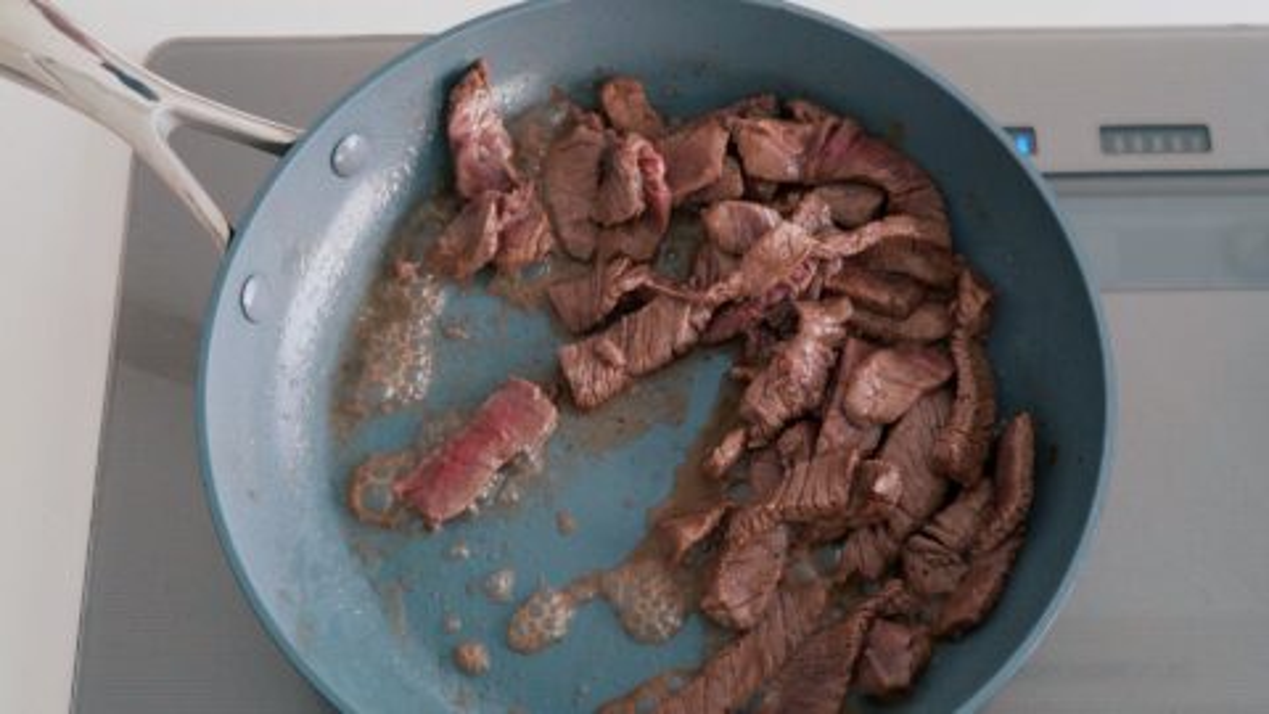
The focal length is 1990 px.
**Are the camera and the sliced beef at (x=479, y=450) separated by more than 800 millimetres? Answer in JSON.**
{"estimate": false}

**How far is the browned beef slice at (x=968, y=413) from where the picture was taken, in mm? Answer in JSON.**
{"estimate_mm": 649}

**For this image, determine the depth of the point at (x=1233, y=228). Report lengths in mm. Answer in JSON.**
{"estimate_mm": 701}

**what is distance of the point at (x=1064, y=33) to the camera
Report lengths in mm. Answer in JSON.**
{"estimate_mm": 720}

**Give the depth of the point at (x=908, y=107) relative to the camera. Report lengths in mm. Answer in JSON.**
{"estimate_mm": 672}

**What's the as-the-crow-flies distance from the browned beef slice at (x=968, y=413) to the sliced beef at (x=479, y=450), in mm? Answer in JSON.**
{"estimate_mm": 160}

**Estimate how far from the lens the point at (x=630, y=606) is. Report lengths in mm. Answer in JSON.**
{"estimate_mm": 645}

